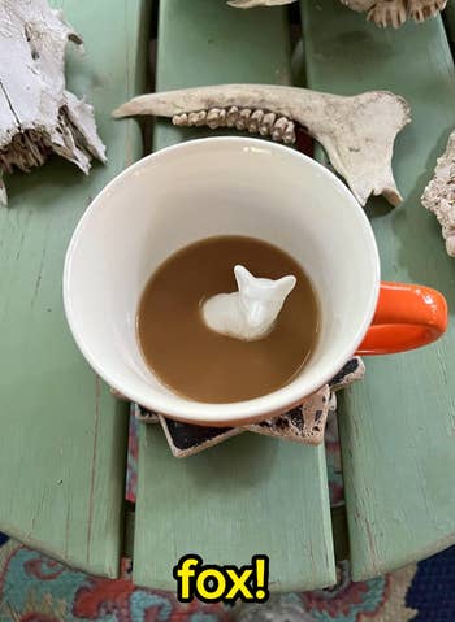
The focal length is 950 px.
> depth from camera for the spot at <373, 534>
[inches]
12.9 inches
> Give the depth of the bleached bone located at <306, 108> relative to the camera. [inches]
15.4 inches
> Let me know the depth of the white ceramic mug located at <209, 211>. [inches]
13.0 inches
> Please verify whether the lens is less than 15 inches from the mug rim located at <237, 407>. True or false?
true
> How do the white fox figurine located at <247, 305> and the spot at <350, 152> compare, which is closer to the camera?
the white fox figurine located at <247, 305>
> Does the spot at <308, 331> sit beyond the 6 inches mark from the camera? True or false?
true
> Estimate how far from the lens the spot at <3, 44> is. [inches]
14.4 inches
